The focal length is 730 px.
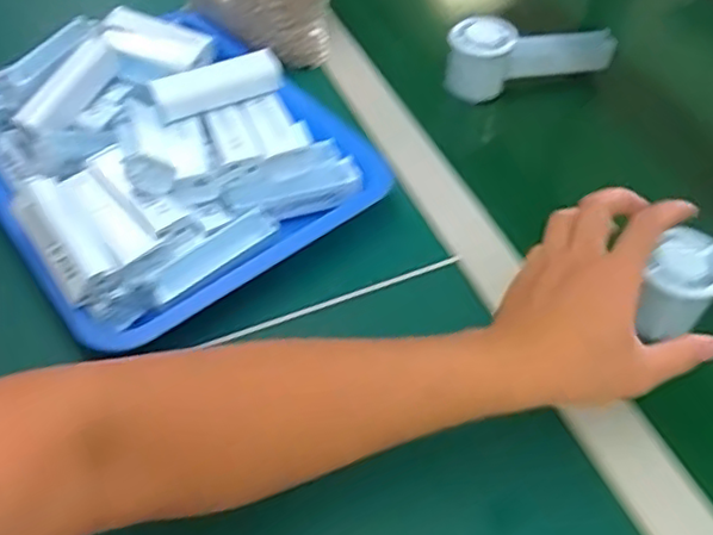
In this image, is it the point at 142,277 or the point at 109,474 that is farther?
the point at 142,277

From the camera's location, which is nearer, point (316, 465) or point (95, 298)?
point (316, 465)

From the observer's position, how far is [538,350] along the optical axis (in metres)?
0.411

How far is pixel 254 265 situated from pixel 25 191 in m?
0.170

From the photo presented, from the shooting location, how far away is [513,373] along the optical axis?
0.404 metres

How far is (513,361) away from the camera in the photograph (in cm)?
40.6

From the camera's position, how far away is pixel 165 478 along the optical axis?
349mm

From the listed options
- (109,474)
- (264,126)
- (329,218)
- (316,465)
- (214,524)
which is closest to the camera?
(109,474)

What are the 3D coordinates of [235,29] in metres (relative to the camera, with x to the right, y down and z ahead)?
(-0.113, -0.222, 0.657)

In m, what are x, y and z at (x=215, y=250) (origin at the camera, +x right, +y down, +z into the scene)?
(-0.104, -0.013, 0.527)

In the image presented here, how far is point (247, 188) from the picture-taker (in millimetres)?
546

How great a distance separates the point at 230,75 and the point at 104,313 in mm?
215

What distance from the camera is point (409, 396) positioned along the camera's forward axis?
391 mm

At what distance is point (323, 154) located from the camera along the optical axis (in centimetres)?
57.1

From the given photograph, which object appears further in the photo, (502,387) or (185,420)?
(502,387)

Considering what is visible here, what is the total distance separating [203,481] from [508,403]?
0.541 ft

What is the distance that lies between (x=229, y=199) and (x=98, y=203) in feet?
0.312

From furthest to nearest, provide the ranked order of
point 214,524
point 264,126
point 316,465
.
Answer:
point 264,126 → point 214,524 → point 316,465

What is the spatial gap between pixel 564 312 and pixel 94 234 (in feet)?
1.013

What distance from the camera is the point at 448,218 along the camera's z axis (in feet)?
2.677

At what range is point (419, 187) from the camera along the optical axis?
80.3cm

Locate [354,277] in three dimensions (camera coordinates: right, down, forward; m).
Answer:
(-0.002, 0.007, 0.558)

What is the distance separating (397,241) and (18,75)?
0.330 m
